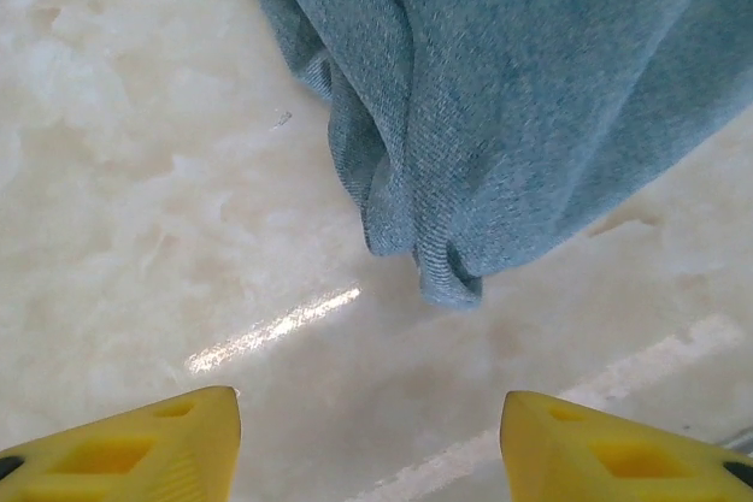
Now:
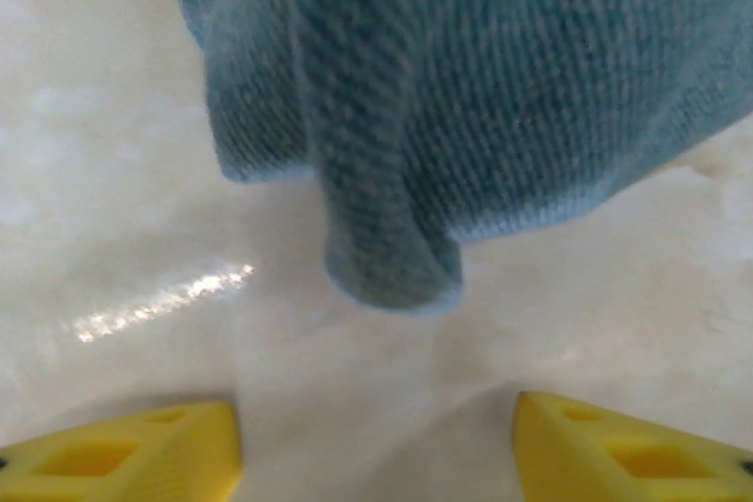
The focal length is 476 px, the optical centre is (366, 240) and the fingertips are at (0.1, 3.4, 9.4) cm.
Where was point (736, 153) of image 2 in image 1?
[668, 208]
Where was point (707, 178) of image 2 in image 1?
[651, 226]
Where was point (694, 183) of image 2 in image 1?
[643, 229]
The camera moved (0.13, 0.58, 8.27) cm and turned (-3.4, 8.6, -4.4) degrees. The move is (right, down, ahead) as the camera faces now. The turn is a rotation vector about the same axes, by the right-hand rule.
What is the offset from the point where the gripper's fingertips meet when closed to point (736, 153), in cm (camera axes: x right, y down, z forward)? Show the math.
In image 1: (668, 208)
Lens distortion: small
With the camera's turn undone = (668, 208) rotated by (3.4, -8.6, 4.4) degrees = (579, 202)
Shift in x = 579 - 736 = -157 px
Pixels from centre = 579 - 366 = 213 px
Depth = (focal length × move right - pixels from centre × move ahead) / shift = (476 × 0.13 - 213 × 8.27) / (-157) = (61.88 - 1761.51) / (-157) = -1699.63 / (-157) = 10.8 cm
Right of the camera = (x - centre x) × depth / focal length = (736 - 366) × 10.8 / 476 = 8.4 cm
Down from the camera = (y - centre y) × depth / focal length = (153 - 240) × 10.8 / 476 = -2.0 cm
Offset = (right, down, depth) - fingertips = (8.4, -2.0, 10.8) - (0.1, 3.4, 9.4) = (8.3, -5.4, 1.4) cm
Would closing now pinch that exact spot? no
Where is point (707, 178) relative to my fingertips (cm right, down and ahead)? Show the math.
In image 1: (651, 226)
Lens distortion: small
With the camera's turn undone = (651, 226) rotated by (3.4, -8.6, 4.4) degrees = (563, 217)
Shift in x = 563 - 707 = -144 px
Pixels from centre = 563 - 366 = 197 px
Depth = (focal length × move right - pixels from centre × move ahead) / shift = (476 × 0.13 - 197 × 8.27) / (-144) = (61.88 - 1629.19) / (-144) = -1567.31 / (-144) = 10.9 cm
Right of the camera = (x - centre x) × depth / focal length = (707 - 366) × 10.9 / 476 = 7.8 cm
Down from the camera = (y - centre y) × depth / focal length = (178 - 240) × 10.9 / 476 = -1.4 cm
Offset = (right, down, depth) - fingertips = (7.8, -1.4, 10.9) - (0.1, 3.4, 9.4) = (7.7, -4.8, 1.5) cm
Would closing now pinch that exact spot? no
